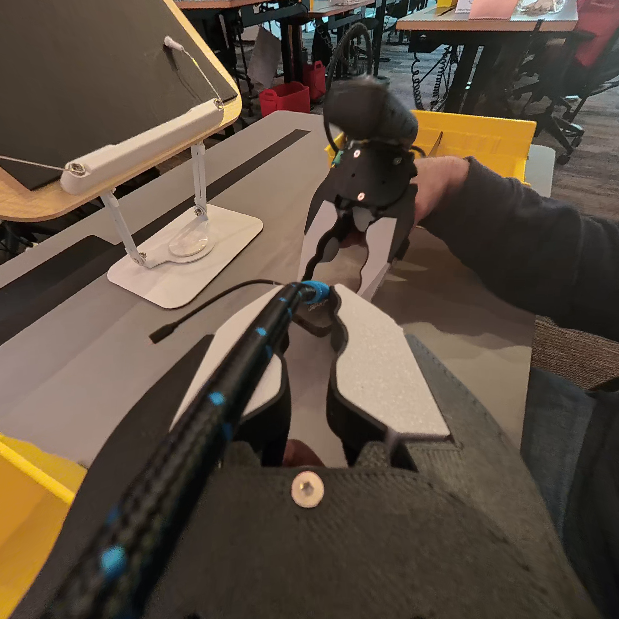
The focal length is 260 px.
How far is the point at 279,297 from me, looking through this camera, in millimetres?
about 110 millimetres
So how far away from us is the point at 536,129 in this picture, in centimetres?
about 203.0 centimetres
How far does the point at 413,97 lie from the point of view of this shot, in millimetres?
about 3014 millimetres
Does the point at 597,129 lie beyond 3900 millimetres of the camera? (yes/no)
no
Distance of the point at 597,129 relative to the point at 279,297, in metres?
about 3.590 metres
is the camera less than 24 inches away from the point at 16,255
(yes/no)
no
